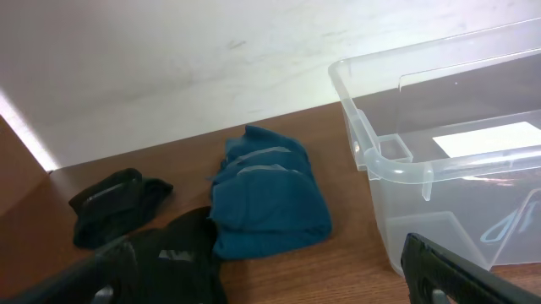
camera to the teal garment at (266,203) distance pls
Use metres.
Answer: 0.277 m.
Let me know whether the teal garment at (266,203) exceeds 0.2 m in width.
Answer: No.
